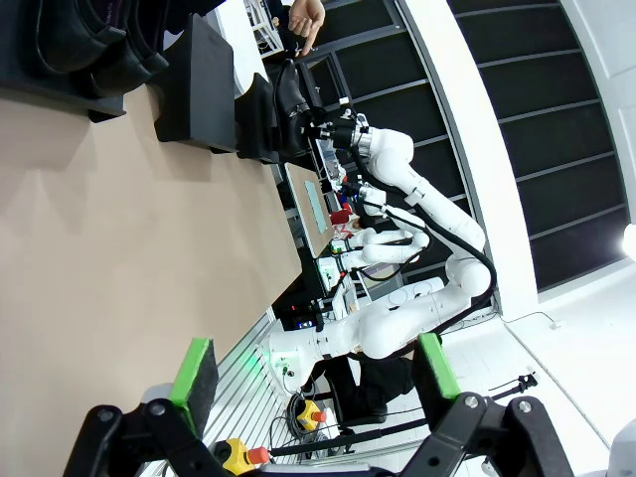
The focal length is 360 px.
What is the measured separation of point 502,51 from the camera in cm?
379.0

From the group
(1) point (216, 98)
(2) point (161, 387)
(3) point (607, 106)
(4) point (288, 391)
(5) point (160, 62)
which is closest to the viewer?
(5) point (160, 62)

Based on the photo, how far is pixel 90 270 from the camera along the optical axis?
13.49 inches

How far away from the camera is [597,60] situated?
3.257 meters

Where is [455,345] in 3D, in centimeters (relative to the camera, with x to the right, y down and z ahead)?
(175.0, 128.3, 422.1)

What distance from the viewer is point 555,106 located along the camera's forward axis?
3770 millimetres

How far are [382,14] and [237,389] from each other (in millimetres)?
5013

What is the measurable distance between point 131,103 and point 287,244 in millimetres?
750

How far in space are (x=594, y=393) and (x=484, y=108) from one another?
11.347ft

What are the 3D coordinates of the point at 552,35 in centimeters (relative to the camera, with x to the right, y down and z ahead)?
(319.9, -284.7, 356.6)

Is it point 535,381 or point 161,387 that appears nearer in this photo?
point 161,387

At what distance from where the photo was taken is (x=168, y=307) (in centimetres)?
46.9

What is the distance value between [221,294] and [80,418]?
1.264 feet

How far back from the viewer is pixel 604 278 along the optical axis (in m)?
3.951

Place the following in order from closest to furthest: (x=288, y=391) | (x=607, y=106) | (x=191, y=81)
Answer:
1. (x=191, y=81)
2. (x=288, y=391)
3. (x=607, y=106)

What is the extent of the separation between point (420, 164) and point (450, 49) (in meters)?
1.608

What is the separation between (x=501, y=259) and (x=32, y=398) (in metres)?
4.811

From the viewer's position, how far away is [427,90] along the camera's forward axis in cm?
433.6

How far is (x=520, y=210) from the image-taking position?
161.45 inches

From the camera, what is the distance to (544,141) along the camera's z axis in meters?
3.915

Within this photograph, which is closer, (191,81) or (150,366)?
(150,366)

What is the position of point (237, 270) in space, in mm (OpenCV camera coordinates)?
(-167, 56, 735)
